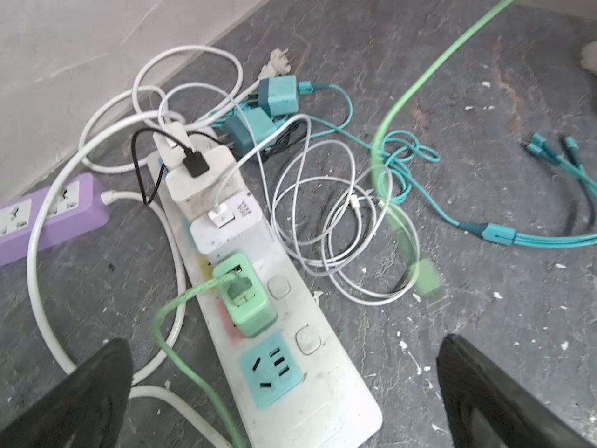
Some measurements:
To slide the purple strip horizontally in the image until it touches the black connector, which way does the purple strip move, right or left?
right
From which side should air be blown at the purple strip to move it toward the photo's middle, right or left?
left
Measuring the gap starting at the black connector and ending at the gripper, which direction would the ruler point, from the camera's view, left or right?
right
